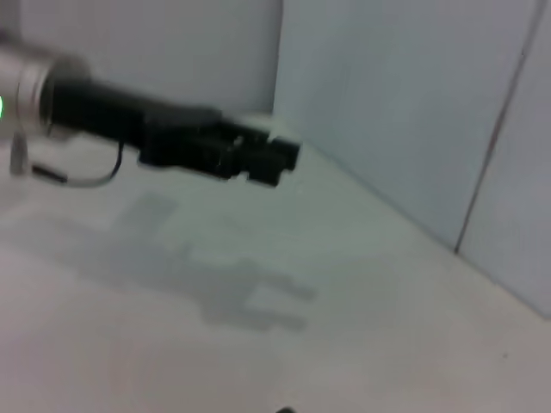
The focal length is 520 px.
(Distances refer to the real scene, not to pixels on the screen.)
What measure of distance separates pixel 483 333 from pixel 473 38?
0.869ft

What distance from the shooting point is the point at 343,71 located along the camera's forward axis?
2.161 feet

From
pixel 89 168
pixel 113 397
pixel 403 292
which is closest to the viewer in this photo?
pixel 113 397

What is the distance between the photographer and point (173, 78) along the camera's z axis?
773 millimetres

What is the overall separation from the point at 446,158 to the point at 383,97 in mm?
111

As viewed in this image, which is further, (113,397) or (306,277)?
(306,277)

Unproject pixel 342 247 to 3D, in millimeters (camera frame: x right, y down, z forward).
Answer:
(65, 42, 556)

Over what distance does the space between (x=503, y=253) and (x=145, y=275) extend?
34.5 cm

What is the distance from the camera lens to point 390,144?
1.996 feet

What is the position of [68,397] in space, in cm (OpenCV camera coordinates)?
(-14.4, 12.9, 35.6)

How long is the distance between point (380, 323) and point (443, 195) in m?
0.17

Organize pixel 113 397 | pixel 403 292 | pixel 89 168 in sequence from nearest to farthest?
pixel 113 397, pixel 403 292, pixel 89 168

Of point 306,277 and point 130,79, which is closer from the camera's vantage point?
point 306,277

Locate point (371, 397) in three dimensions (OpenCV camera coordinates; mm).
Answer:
(66, 138, 382)

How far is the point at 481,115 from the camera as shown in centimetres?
49.3

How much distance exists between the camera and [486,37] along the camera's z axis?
46.5 centimetres

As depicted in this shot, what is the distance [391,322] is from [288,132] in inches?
16.87

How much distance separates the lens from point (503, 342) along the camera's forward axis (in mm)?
456

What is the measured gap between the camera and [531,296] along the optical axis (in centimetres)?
49.9

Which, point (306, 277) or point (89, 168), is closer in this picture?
point (306, 277)

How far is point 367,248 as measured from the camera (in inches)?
22.09

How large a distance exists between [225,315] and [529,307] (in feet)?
0.95

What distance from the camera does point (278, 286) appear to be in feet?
1.59
